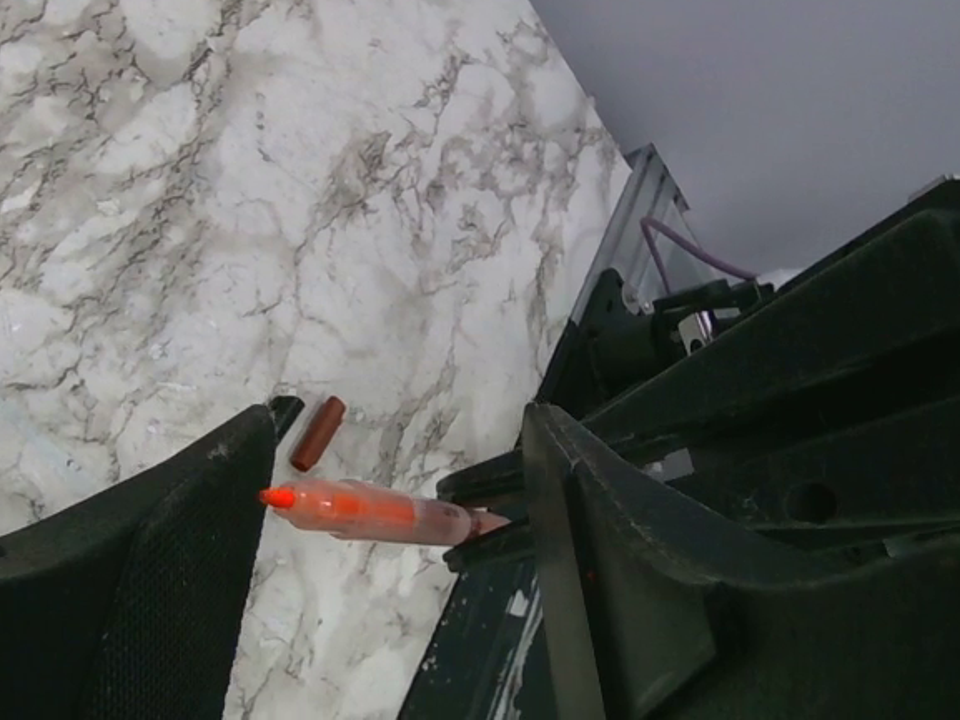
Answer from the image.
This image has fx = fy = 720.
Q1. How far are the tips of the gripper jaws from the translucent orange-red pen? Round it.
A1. 3 cm

